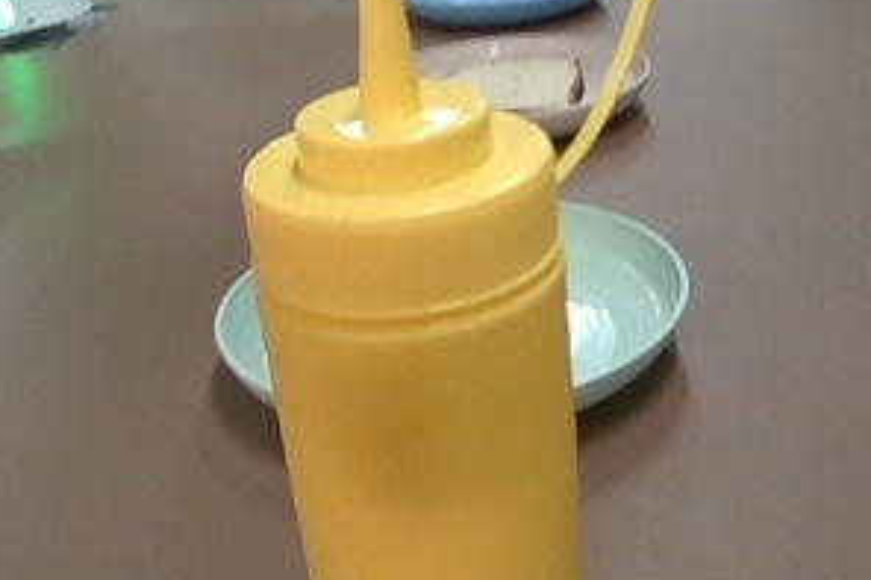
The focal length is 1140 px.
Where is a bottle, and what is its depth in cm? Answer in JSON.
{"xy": [404, 210], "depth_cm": 19.7}
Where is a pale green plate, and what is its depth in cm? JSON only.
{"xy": [628, 278], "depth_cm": 50.6}
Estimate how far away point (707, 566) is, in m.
0.35
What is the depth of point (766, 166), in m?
0.65
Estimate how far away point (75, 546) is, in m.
0.39
